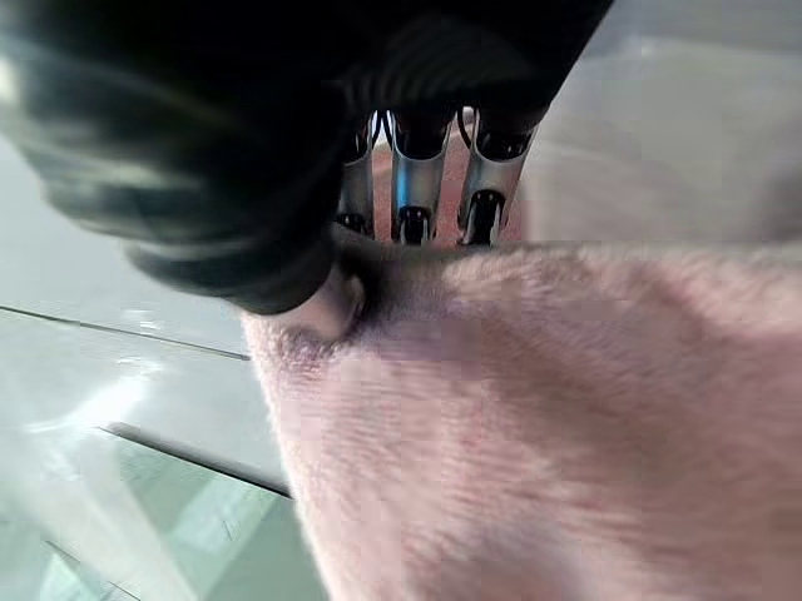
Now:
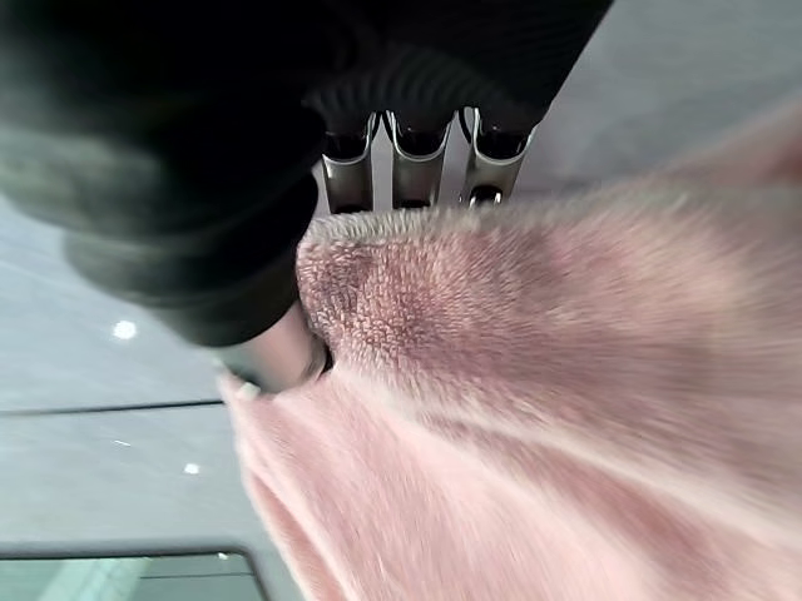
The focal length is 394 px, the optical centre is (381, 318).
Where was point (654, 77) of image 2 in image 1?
out of view
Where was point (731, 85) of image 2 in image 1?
out of view
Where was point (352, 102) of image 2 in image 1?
on the gripper
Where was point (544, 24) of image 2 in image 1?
on the gripper
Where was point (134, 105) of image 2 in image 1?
on the gripper
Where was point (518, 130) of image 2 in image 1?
on the gripper
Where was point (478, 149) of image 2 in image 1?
on the gripper
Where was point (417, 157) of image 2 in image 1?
on the gripper
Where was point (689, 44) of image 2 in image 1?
out of view
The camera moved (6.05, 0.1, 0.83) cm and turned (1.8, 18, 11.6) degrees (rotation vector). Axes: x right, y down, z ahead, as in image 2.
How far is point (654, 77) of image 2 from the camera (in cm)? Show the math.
In image 1: out of view, so can't triangulate
Depth: about 25.5 cm
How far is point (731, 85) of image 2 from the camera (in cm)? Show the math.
In image 1: out of view, so can't triangulate
Depth: about 25.2 cm
